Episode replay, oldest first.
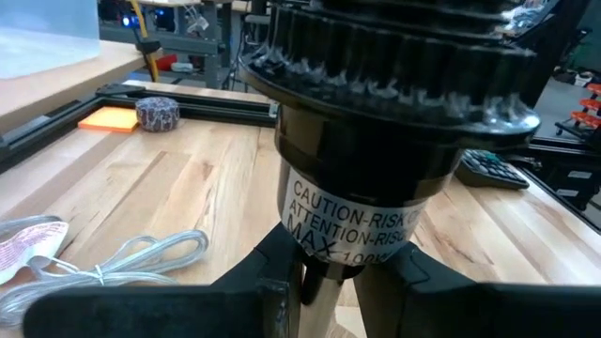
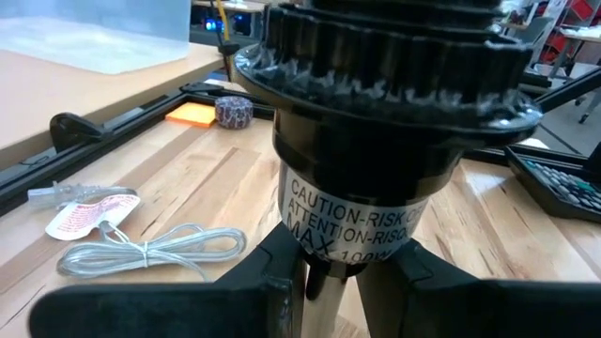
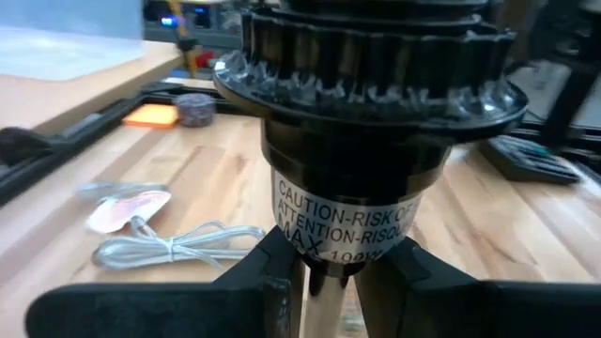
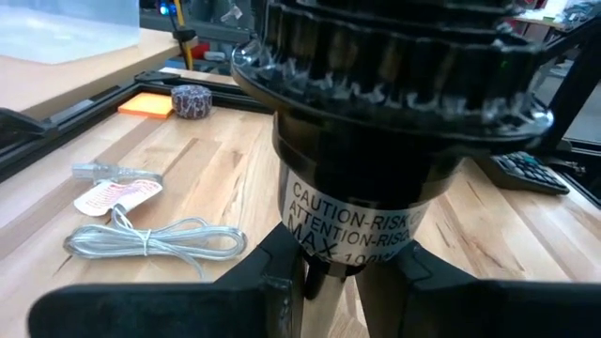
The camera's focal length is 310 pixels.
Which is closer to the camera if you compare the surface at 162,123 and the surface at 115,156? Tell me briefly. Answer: the surface at 115,156
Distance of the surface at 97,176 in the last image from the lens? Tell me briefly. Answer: Roughly 10.6 inches from the viewpoint.
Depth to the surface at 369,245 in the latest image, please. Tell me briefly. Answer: Estimated at 2.6 inches.
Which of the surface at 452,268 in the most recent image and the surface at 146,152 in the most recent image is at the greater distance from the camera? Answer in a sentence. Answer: The surface at 146,152 in the most recent image, it's more distant.
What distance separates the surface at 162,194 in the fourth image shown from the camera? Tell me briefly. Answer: Maybe 10.9 inches.
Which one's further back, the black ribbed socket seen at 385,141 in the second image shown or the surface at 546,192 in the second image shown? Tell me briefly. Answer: The surface at 546,192 in the second image shown.
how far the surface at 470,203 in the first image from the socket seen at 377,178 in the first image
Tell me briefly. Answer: approx 14.0 inches
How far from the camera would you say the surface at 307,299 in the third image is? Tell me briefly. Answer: Roughly 3.4 inches from the viewpoint.
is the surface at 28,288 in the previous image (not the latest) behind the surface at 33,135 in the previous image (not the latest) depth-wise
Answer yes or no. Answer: No.
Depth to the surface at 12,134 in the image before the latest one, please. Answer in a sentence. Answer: The depth is 11.5 inches.
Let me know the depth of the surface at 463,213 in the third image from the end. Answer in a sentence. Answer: It's about 13.1 inches away.
